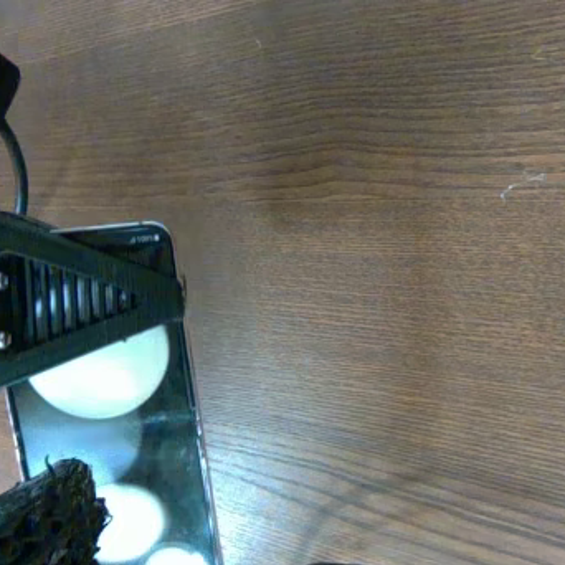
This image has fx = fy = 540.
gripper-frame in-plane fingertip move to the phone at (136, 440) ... left: 9.3 cm, then down: 7.6 cm
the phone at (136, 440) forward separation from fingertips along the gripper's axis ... 10.5 cm
